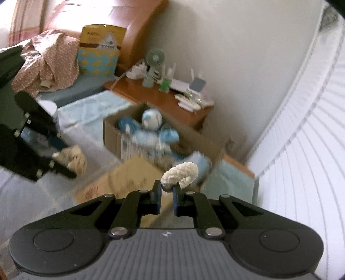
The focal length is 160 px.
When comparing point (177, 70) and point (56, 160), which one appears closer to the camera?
point (56, 160)

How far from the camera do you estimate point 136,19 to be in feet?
2.330

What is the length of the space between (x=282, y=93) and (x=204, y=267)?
948mm

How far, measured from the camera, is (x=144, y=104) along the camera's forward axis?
15.25 inches

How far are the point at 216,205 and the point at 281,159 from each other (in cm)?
37.7

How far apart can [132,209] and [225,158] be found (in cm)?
39.8

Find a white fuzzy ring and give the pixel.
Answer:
(181,172)

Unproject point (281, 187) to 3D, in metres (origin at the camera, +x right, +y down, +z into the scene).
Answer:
(0.246, 0.086, 0.273)

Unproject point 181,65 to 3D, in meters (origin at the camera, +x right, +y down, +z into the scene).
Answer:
(0.088, -0.510, 0.899)

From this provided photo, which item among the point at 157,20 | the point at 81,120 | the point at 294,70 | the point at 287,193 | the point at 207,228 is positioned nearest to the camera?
the point at 207,228

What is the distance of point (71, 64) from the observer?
66.2 cm

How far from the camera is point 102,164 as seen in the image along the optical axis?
0.299 meters

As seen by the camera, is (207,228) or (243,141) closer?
(207,228)

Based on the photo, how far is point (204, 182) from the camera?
27.9 centimetres

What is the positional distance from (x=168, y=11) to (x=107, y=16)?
433 mm

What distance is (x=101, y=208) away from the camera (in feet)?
0.235

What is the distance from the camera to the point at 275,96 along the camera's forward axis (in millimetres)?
707

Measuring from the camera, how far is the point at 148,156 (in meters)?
0.263
